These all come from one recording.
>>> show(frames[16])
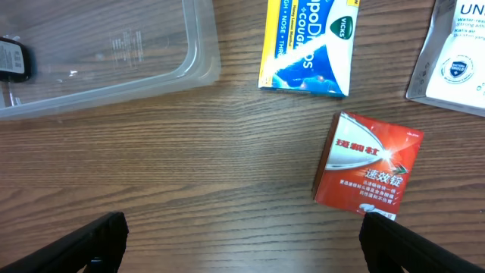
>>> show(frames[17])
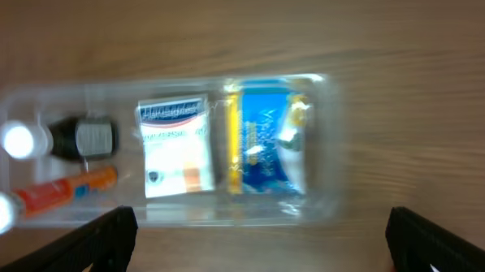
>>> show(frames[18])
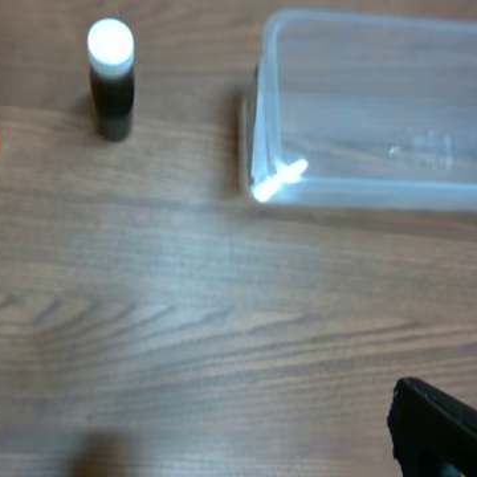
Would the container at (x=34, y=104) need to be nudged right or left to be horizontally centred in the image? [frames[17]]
Right.
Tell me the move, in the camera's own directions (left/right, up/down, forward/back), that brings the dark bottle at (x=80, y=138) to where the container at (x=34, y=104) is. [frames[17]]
Left: 10.8 centimetres; up: 4.2 centimetres; forward: 7.2 centimetres.
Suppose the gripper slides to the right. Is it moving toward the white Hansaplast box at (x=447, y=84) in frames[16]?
Yes.
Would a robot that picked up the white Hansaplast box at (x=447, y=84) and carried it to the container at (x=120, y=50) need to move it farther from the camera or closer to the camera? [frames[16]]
Farther.
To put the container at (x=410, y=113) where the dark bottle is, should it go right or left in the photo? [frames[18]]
Left.
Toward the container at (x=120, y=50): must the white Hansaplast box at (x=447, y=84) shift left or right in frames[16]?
Left.
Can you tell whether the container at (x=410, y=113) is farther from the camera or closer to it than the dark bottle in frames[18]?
Farther.
